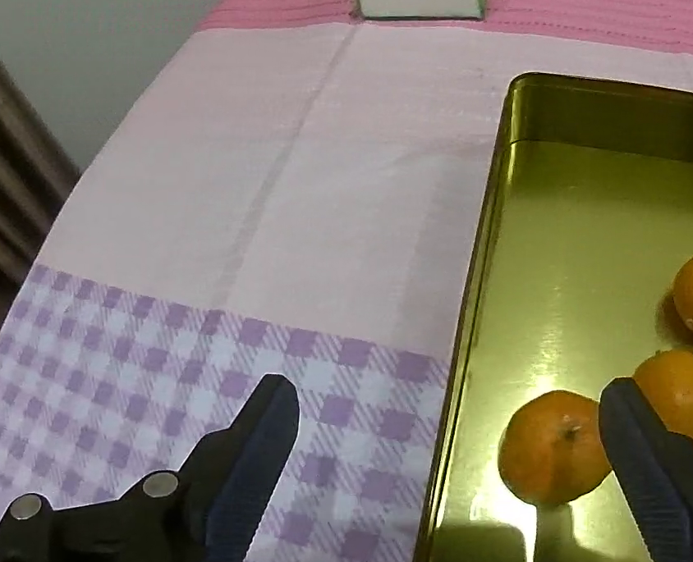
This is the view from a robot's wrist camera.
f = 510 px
Question: please estimate depth for the spot at pixel x=231, y=186
Answer: 290 mm

Question: Report the point-to-point distance between the spot at pixel x=231, y=186 and the spot at pixel x=42, y=298.
Answer: 147 mm

Question: The spot at pixel x=375, y=418 and the spot at pixel x=173, y=309: how much farther off is the second one?
Answer: 53 mm

